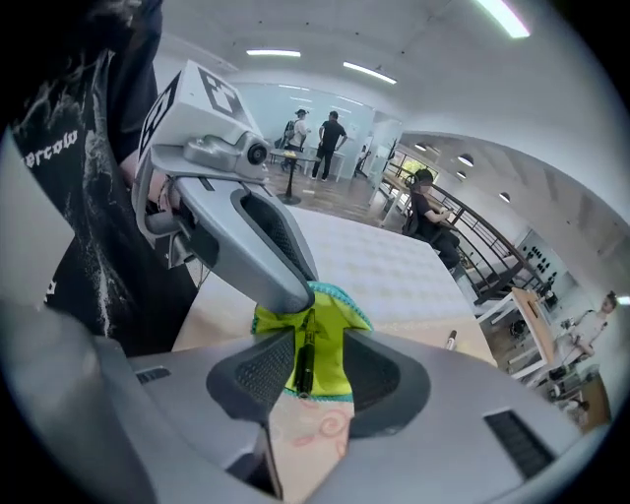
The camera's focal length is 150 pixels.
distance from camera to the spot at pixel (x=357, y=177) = 502 centimeters.
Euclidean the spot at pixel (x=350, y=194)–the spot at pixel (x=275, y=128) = 286 centimeters.
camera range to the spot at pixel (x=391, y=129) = 359 centimeters.
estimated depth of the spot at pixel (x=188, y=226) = 9 centimeters.
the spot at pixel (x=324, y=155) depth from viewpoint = 323 centimeters.
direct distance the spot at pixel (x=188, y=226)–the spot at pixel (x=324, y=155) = 396 centimeters.
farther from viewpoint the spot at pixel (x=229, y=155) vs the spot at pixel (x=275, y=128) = The spot at pixel (x=275, y=128).
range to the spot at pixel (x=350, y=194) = 345 centimeters.
